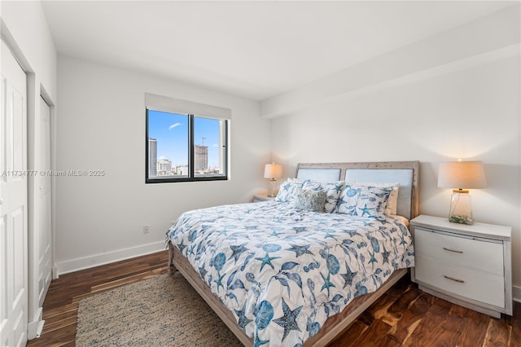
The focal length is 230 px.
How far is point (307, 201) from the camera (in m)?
2.745
